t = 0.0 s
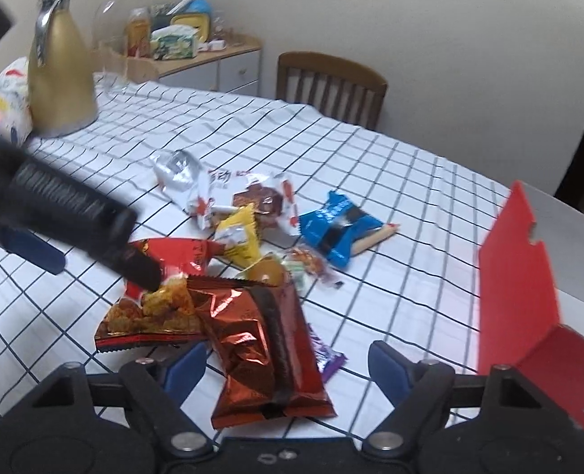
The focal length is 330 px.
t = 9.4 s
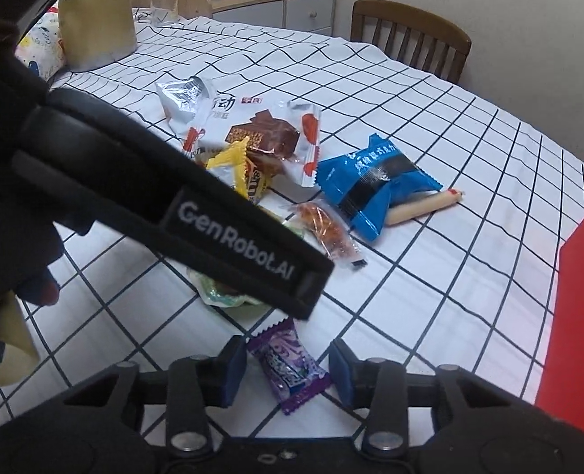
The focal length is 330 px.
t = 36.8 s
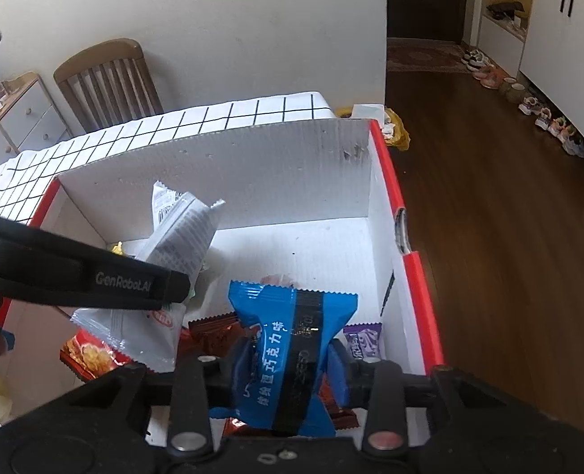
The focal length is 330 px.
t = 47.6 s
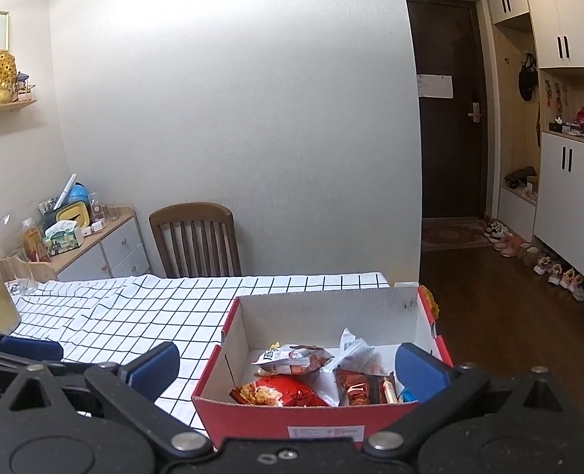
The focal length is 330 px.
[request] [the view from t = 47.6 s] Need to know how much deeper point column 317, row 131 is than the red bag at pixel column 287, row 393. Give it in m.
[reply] 0.87
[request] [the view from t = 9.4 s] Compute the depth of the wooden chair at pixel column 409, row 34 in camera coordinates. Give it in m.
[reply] 0.89
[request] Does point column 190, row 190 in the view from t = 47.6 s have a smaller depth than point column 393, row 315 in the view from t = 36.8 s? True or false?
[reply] false
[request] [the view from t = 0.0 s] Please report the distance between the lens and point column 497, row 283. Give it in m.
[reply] 0.26
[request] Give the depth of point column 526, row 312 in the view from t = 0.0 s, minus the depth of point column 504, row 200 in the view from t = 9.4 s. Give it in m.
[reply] -0.06
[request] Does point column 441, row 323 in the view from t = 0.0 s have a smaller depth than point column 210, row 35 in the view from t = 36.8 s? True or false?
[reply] true
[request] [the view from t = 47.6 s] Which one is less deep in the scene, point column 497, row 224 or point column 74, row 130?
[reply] point column 74, row 130
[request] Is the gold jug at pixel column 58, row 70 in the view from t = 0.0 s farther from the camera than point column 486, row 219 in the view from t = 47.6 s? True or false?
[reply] false
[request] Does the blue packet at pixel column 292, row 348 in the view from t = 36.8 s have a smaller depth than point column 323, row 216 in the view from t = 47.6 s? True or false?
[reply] true
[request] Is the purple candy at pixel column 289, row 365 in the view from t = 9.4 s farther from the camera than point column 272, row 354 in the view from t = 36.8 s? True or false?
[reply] true
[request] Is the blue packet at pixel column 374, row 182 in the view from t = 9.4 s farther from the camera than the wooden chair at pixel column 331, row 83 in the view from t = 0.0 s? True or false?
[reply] false
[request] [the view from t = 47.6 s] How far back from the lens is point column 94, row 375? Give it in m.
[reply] 0.07
